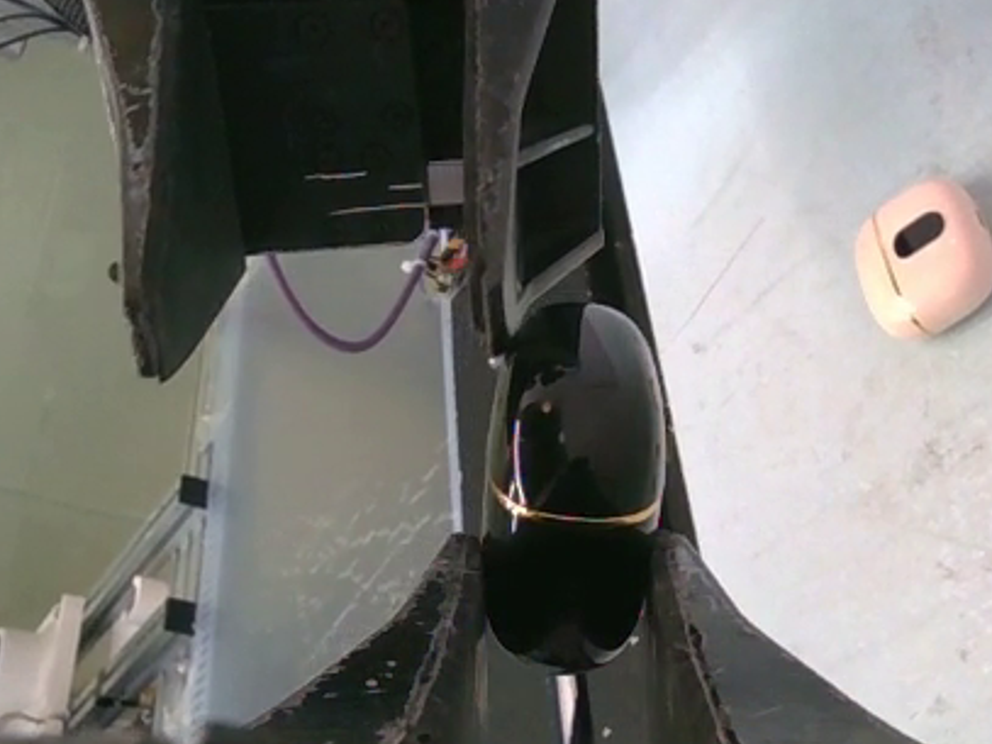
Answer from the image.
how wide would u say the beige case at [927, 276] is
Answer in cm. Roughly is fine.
Roughly 4 cm
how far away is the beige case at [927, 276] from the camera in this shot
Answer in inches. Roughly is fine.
Roughly 13 in
